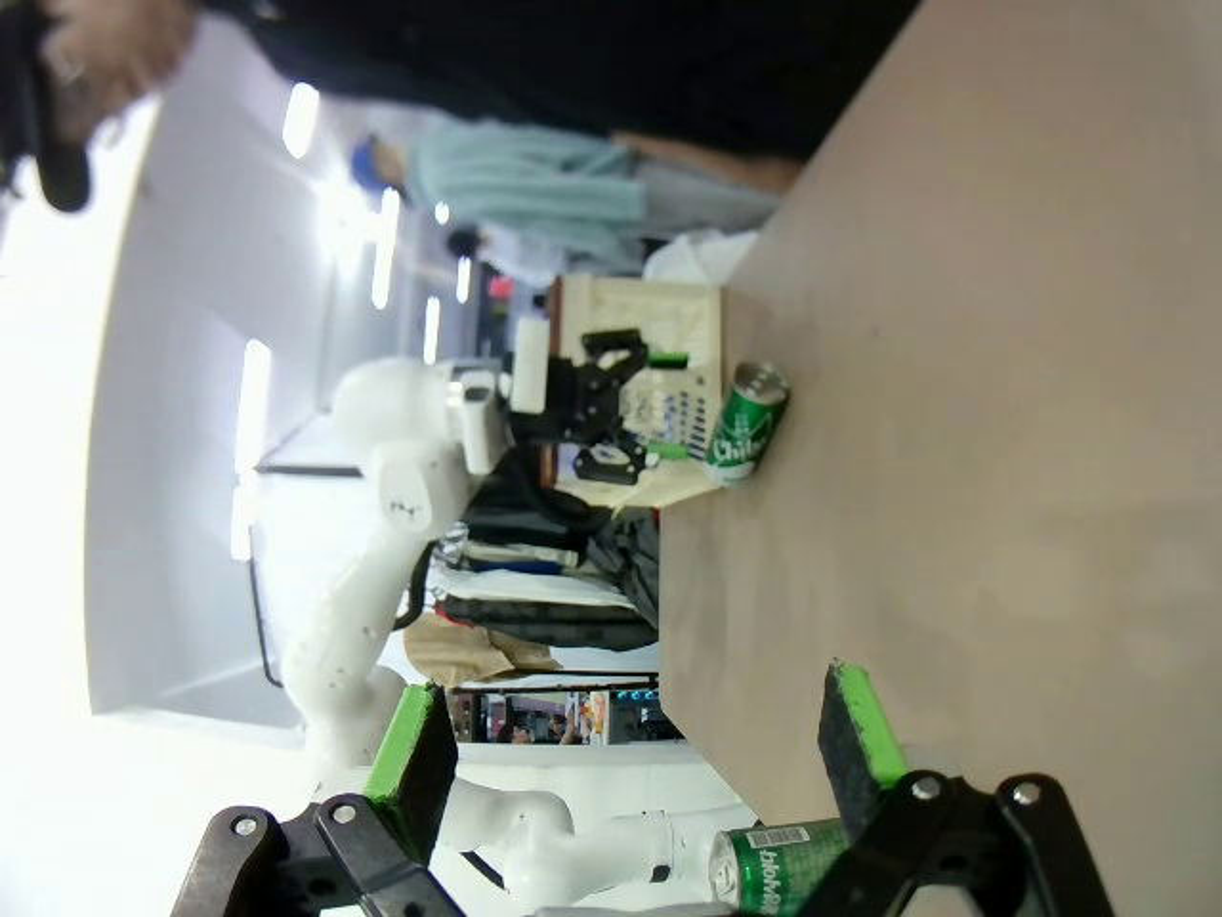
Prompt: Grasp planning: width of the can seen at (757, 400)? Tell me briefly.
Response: Around 5.5 centimeters across.

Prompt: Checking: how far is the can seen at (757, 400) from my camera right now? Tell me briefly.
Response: 61.0 centimeters.

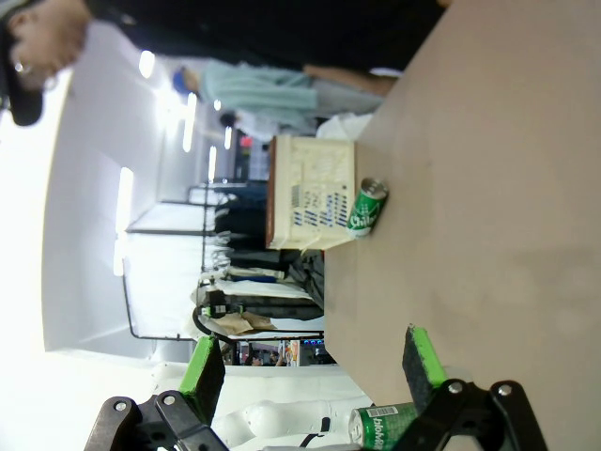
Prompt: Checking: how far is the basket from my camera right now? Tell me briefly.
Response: 81.1 centimeters.

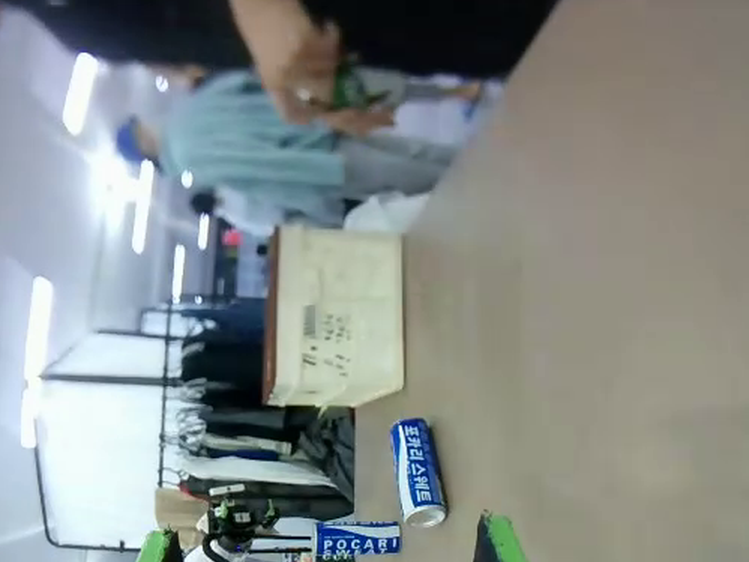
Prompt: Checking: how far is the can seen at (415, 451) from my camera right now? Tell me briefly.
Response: 65.3 centimeters.

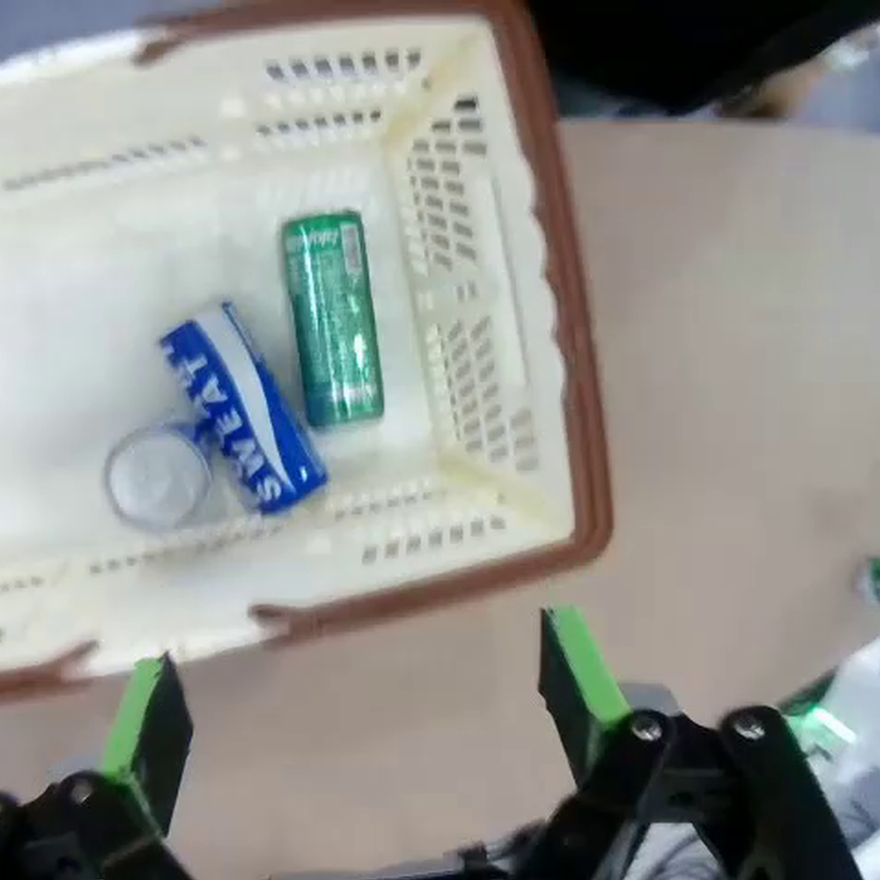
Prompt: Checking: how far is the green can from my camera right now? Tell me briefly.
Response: 39.4 centimeters.

